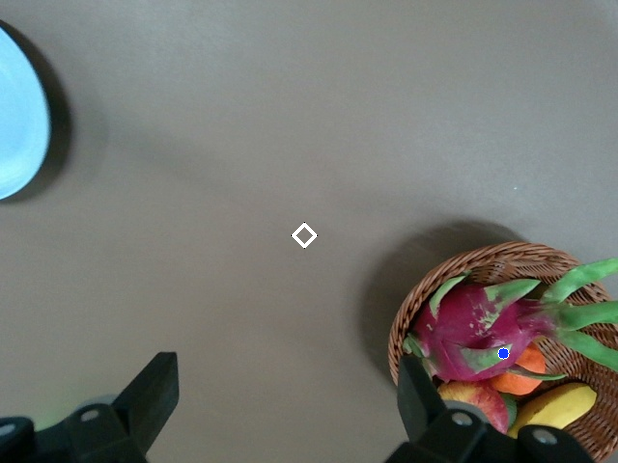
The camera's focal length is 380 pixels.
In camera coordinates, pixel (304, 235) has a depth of 17.2 inches.
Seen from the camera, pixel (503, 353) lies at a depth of 13.1 inches.
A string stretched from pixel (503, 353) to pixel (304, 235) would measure 9.2 inches.
